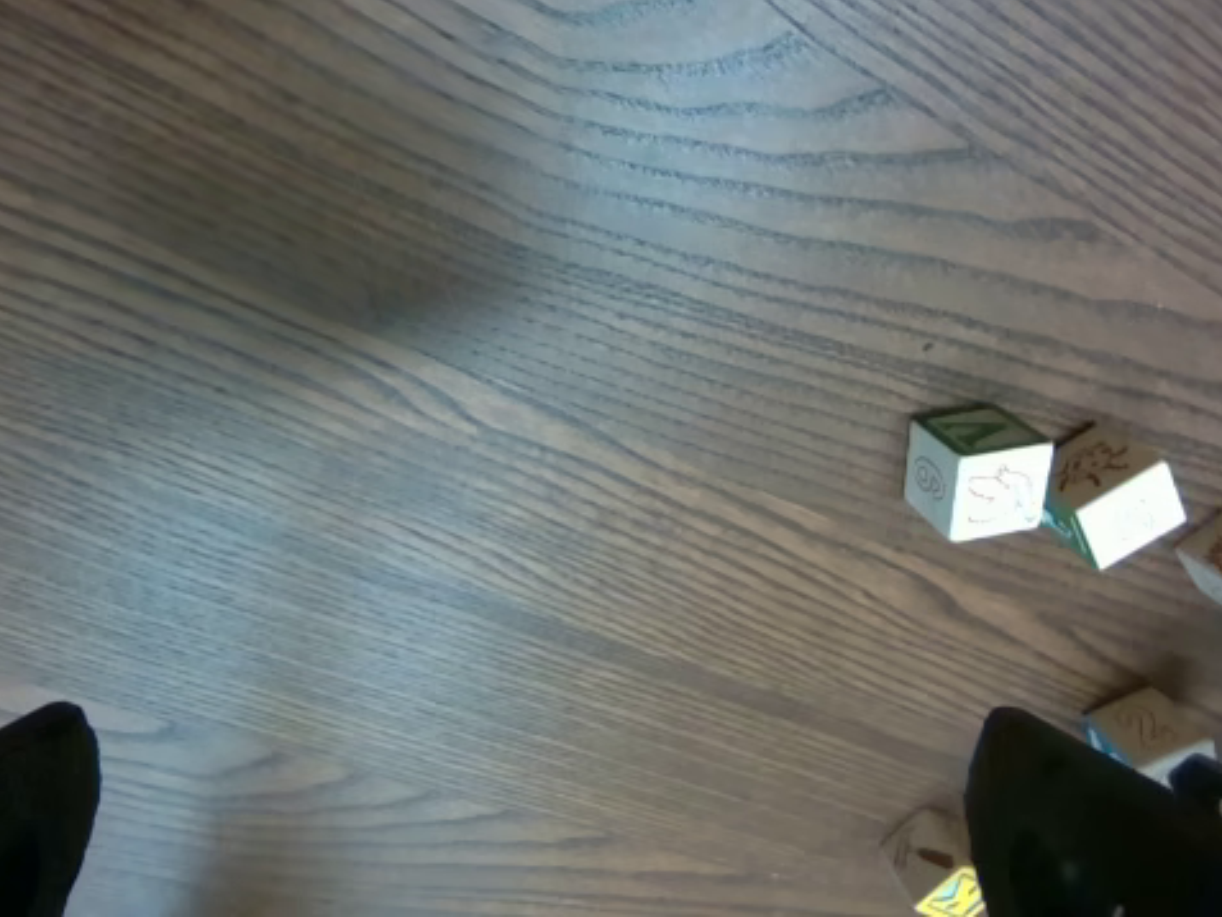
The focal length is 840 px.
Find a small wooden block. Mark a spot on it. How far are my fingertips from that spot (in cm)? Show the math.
Where the fingertips would meet: at (513, 752), depth ≈ 9.5 cm
Small wooden block: at (1113, 490), depth ≈ 25.7 cm
Forward = object depth - fingertip depth = 25.7 - 9.5 = 16.2 cm
Right of the fingertips ≈ 18.5 cm
Down from the fingertips ≈ -2.4 cm
Straight-line distance = √(forward² + right² + down²) = √(16.2² + 18.5² + (-2.4)²) = 24.7 cm
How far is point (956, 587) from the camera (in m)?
0.306
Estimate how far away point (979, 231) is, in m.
0.246
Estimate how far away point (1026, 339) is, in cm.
26.3
